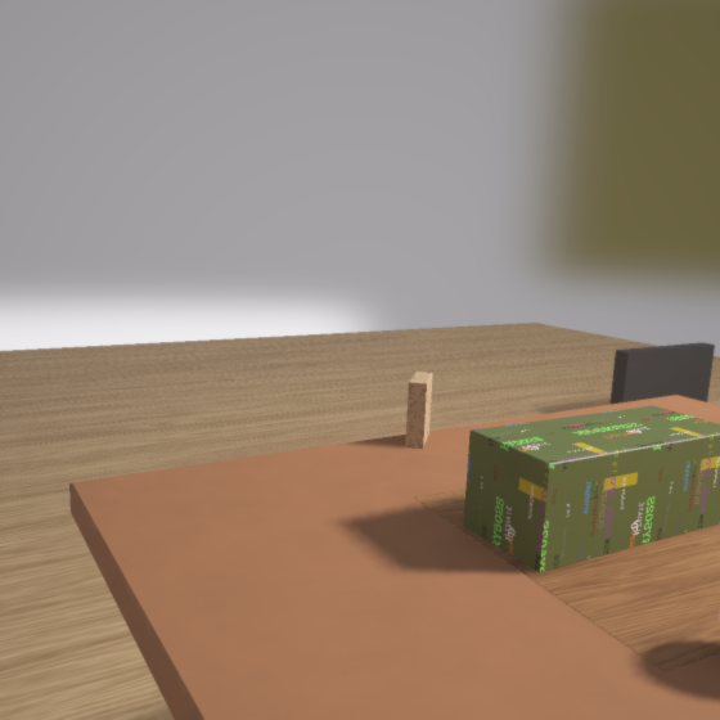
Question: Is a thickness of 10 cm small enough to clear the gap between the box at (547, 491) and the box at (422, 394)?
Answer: Yes

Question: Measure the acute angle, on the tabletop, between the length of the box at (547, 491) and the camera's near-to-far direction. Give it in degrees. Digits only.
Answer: 60

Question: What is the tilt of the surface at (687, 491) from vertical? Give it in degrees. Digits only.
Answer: 0

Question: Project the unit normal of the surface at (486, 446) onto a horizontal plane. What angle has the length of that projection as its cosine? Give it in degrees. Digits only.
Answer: 1

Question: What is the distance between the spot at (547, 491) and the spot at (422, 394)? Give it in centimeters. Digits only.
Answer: 27

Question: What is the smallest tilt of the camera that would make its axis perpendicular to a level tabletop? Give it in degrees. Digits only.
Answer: 79

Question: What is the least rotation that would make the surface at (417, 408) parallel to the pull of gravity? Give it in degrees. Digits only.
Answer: 0

